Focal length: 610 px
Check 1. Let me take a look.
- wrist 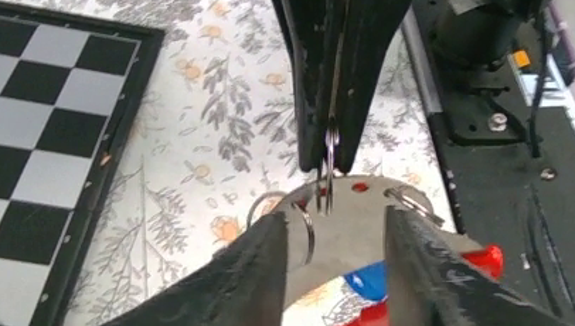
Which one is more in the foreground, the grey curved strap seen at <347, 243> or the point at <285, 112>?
the grey curved strap seen at <347, 243>
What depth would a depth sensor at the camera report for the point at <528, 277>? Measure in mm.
approximately 388 millimeters
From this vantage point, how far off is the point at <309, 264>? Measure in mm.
approximately 153 millimeters
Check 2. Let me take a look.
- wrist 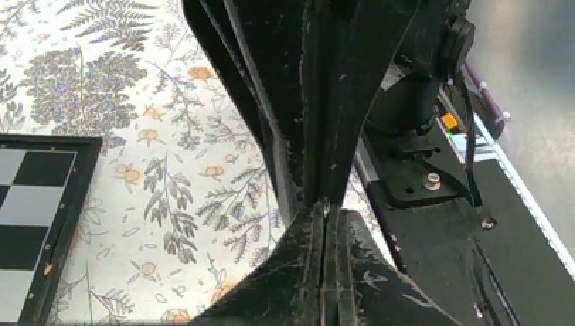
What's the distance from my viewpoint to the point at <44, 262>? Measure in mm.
approximately 395 millimeters
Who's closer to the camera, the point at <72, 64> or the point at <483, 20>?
the point at <72, 64>
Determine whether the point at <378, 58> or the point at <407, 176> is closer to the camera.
the point at <378, 58>
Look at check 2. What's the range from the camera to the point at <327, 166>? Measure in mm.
approximately 151 millimeters
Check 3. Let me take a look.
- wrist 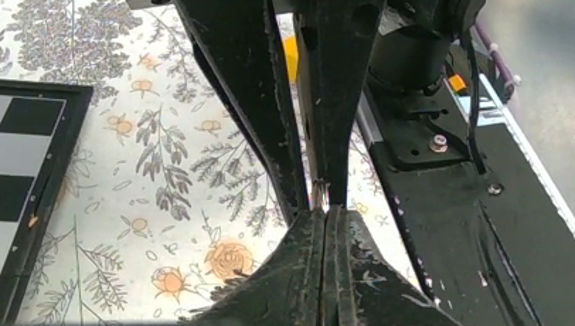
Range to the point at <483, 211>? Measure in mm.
approximately 423 millimeters
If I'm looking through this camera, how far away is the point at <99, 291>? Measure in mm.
approximately 366 millimeters
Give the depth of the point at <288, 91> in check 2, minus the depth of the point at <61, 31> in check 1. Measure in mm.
-308 millimeters
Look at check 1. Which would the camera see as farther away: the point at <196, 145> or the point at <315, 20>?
the point at <196, 145>
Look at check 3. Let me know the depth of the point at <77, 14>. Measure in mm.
approximately 538 millimeters
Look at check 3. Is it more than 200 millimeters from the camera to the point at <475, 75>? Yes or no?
yes
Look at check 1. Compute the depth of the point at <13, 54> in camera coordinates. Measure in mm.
approximately 427 millimeters
